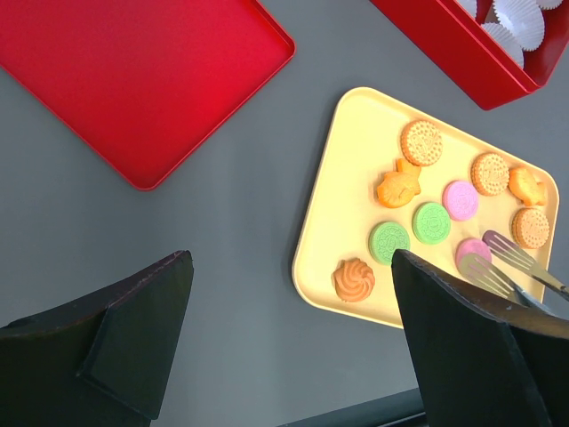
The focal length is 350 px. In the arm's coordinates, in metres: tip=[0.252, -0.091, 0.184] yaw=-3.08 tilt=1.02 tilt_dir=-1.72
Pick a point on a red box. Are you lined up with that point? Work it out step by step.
Red box: at (455, 40)
Going straight down, the gripper lands at: (233, 256)
Offset right in the image ≈ 0.212 m
Offset up in the image ≈ 0.213 m
Image right, in the arm's axes = (cos(yaw), sin(yaw)) = (cos(-3.08), sin(-3.08)) = (-0.998, -0.062)
Image up, in the arm's axes = (-sin(yaw), cos(yaw)) = (0.062, -0.998)
Move = offset right × image right + offset up × image up = 0.212 × (-0.998, -0.062) + 0.213 × (0.062, -0.998) = (-0.198, -0.226) m
Target = tip + move = (0.252, -0.091) + (-0.198, -0.226) = (0.054, -0.317) m
Length of the move = √((-0.198)² + (-0.226)²) = 0.300 m
Lined up (within 0.02 m)? 0.300 ≥ 0.02, so no
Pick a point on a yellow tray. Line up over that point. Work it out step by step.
Yellow tray: at (362, 150)
Going straight down, the gripper lands at: (233, 256)
Offset right in the image ≈ 0.127 m
Offset up in the image ≈ 0.104 m
Image right, in the arm's axes = (cos(yaw), sin(yaw)) = (cos(-3.08), sin(-3.08)) = (-0.998, -0.062)
Image up, in the arm's axes = (-sin(yaw), cos(yaw)) = (0.062, -0.998)
Move = offset right × image right + offset up × image up = 0.127 × (-0.998, -0.062) + 0.104 × (0.062, -0.998) = (-0.120, -0.112) m
Target = tip + move = (0.252, -0.091) + (-0.120, -0.112) = (0.132, -0.203) m
Length of the move = √((-0.120)² + (-0.112)²) = 0.164 m
Lined up to begin with (within 0.02 m)? 0.164 ≥ 0.02, so no
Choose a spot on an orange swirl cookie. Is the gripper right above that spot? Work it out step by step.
Orange swirl cookie: at (354, 279)
Going straight down, the gripper lands at: (233, 256)
Offset right in the image ≈ 0.112 m
Offset up in the image ≈ -0.023 m
Image right, in the arm's axes = (cos(yaw), sin(yaw)) = (cos(-3.08), sin(-3.08)) = (-0.998, -0.062)
Image up, in the arm's axes = (-sin(yaw), cos(yaw)) = (0.062, -0.998)
Move = offset right × image right + offset up × image up = 0.112 × (-0.998, -0.062) + (-0.023) × (0.062, -0.998) = (-0.113, 0.016) m
Target = tip + move = (0.252, -0.091) + (-0.113, 0.016) = (0.139, -0.075) m
Length of the move = √((-0.113)² + 0.016²) = 0.114 m
Lined up (within 0.02 m)? 0.114 ≥ 0.02, so no
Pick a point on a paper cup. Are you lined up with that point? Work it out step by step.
Paper cup: at (520, 17)
Going straight down, the gripper lands at: (233, 256)
Offset right in the image ≈ 0.324 m
Offset up in the image ≈ 0.274 m
Image right, in the arm's axes = (cos(yaw), sin(yaw)) = (cos(-3.08), sin(-3.08)) = (-0.998, -0.062)
Image up, in the arm's axes = (-sin(yaw), cos(yaw)) = (0.062, -0.998)
Move = offset right × image right + offset up × image up = 0.324 × (-0.998, -0.062) + 0.274 × (0.062, -0.998) = (-0.306, -0.294) m
Target = tip + move = (0.252, -0.091) + (-0.306, -0.294) = (-0.054, -0.385) m
Length of the move = √((-0.306)² + (-0.294)²) = 0.424 m
Lined up (within 0.02 m)? 0.424 ≥ 0.02, so no
